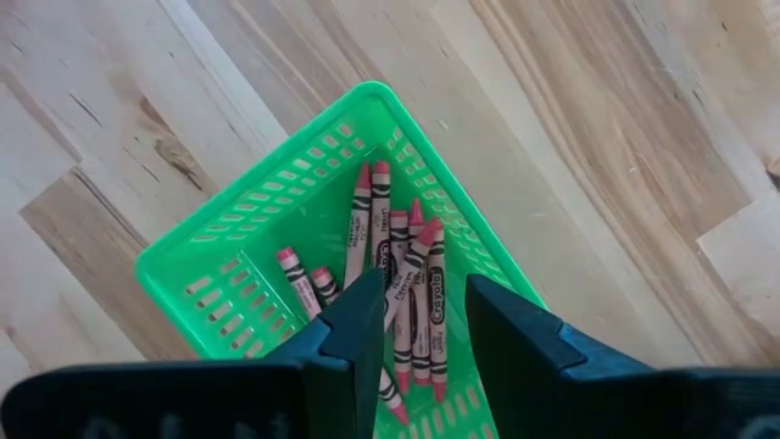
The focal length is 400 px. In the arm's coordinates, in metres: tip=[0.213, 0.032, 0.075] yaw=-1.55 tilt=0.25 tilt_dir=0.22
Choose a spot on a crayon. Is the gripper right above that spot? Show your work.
Crayon: pixel (436, 288)
Where the gripper would land: (429, 242)
Offset right in the image ≈ 0.004 m
Offset up in the image ≈ -0.023 m
Image right, in the arm's axes = (cos(yaw), sin(yaw)) = (cos(-1.55), sin(-1.55)) = (0.021, -1.000)
Image up, in the arm's axes = (-sin(yaw), cos(yaw)) = (1.000, 0.021)
Move = offset right × image right + offset up × image up = 0.004 × (0.021, -1.000) + (-0.023) × (1.000, 0.021) = (-0.023, -0.004) m
Target = tip + move = (0.213, 0.032) + (-0.023, -0.004) = (0.190, 0.028) m
Length of the move = √((-0.023)² + (-0.004)²) = 0.023 m
Lined up (within 0.02 m)? 0.023 ≥ 0.02, so no
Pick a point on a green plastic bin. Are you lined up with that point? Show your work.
Green plastic bin: pixel (212, 279)
Where the gripper would land: (429, 242)
Offset right in the image ≈ -0.093 m
Offset up in the image ≈ -0.013 m
Image right, in the arm's axes = (cos(yaw), sin(yaw)) = (cos(-1.55), sin(-1.55)) = (0.021, -1.000)
Image up, in the arm's axes = (-sin(yaw), cos(yaw)) = (1.000, 0.021)
Move = offset right × image right + offset up × image up = -0.093 × (0.021, -1.000) + (-0.013) × (1.000, 0.021) = (-0.015, 0.093) m
Target = tip + move = (0.213, 0.032) + (-0.015, 0.093) = (0.198, 0.125) m
Length of the move = √((-0.015)² + 0.093²) = 0.094 m
Lined up (within 0.02 m)? 0.094 ≥ 0.02, so no
